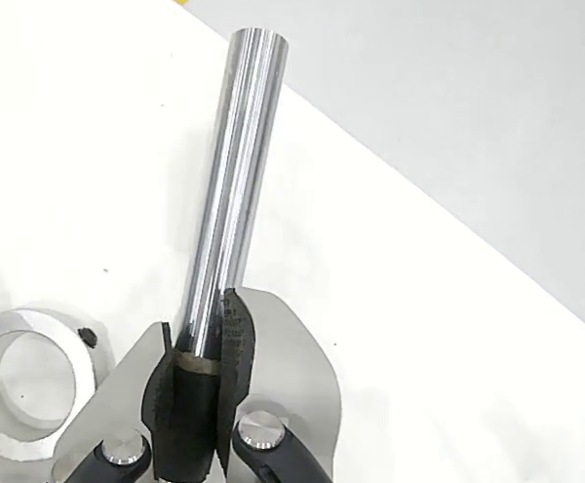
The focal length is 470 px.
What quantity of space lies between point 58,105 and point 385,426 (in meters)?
0.155

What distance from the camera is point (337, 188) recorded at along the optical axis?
15.9 centimetres

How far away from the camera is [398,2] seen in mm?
899

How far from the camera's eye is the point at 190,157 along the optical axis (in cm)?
15.8

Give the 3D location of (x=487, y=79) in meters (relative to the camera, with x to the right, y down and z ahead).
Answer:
(0.323, -0.274, 0.884)

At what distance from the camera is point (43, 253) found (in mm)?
149

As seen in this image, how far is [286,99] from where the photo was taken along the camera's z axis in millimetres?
163

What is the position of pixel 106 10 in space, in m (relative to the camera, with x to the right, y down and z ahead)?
(-0.066, -0.081, 0.164)

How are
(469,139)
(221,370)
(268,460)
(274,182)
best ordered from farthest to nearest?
(469,139), (274,182), (221,370), (268,460)

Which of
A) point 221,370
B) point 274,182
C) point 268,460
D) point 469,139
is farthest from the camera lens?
point 469,139

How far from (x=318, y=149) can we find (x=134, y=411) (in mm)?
105

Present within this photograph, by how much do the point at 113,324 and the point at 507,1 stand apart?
98.1cm

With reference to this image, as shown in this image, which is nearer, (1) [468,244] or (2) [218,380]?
(2) [218,380]

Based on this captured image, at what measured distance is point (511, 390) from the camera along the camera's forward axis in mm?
152

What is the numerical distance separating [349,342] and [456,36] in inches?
34.42

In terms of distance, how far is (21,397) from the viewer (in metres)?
0.141

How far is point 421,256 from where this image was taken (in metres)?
0.157

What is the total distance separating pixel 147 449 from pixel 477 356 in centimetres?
11.3

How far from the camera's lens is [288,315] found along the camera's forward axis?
4.30 inches

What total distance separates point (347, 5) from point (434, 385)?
873mm

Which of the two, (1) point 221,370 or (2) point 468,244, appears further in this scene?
(2) point 468,244

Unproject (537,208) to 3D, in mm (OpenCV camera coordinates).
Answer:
(404, -53, 853)

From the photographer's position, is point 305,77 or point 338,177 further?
point 305,77
